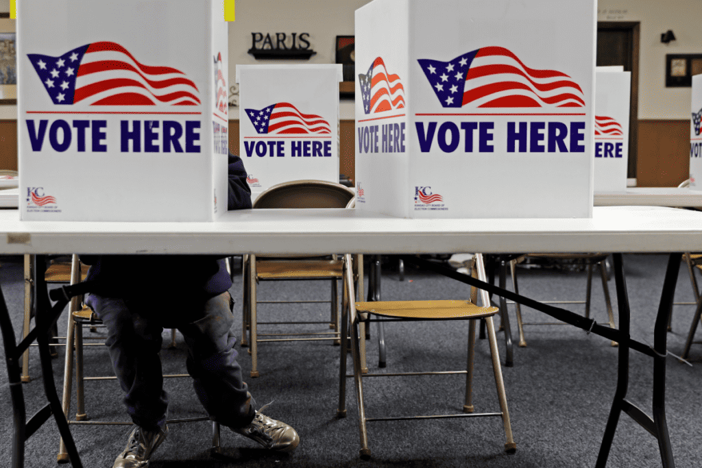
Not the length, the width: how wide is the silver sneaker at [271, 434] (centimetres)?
9

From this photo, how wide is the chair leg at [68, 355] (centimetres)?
2

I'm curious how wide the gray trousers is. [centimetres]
44

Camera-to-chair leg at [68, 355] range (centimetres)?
294

